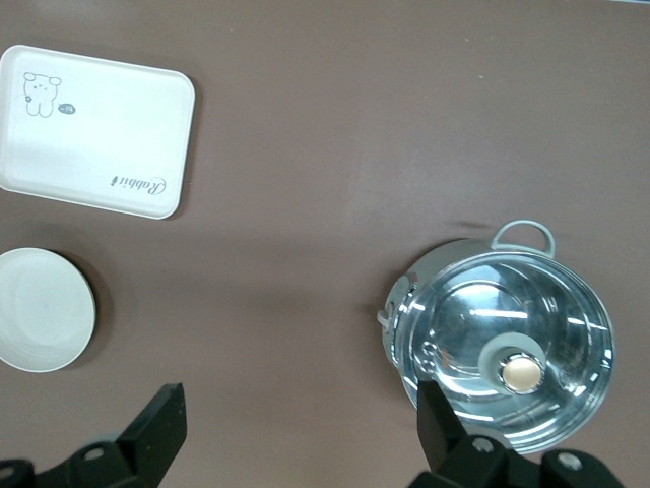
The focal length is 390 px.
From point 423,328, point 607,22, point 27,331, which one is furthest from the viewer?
point 27,331

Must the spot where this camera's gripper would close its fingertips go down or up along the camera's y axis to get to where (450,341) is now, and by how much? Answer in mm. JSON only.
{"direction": "down", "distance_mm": 72}

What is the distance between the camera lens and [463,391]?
1.763 ft

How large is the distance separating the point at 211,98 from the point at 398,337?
432 mm

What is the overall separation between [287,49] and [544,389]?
0.580 metres

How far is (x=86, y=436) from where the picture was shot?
649 mm

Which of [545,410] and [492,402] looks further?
[492,402]

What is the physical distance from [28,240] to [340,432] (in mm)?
585

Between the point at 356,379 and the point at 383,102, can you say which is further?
the point at 356,379

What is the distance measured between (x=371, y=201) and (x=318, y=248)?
0.104m

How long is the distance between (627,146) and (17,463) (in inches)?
27.14

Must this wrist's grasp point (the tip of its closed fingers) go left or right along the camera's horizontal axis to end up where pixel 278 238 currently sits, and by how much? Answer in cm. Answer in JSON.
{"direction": "left", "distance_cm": 6.2}

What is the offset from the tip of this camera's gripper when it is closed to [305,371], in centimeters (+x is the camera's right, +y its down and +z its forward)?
(-2.4, 13.5, 44.3)

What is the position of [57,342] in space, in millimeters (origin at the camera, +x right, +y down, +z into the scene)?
(-440, 157, 634)

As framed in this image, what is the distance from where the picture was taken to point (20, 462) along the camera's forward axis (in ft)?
0.332

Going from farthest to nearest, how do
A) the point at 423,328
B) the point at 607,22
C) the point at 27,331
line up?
the point at 27,331 > the point at 607,22 > the point at 423,328

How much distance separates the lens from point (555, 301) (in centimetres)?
47.7

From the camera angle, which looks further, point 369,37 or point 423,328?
point 369,37

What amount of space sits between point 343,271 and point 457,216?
18.4 cm

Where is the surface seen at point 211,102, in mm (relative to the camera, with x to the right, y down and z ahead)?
(-172, -214, 583)

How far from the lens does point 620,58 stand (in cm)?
53.1

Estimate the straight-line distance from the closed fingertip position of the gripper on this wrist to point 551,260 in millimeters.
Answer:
383

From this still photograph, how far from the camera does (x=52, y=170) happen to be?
2.000 ft

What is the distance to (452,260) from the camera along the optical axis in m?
0.459

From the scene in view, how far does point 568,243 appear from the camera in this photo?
558mm

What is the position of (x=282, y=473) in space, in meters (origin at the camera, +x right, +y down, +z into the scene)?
(-0.072, 0.364, 0.625)

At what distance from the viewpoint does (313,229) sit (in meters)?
0.587
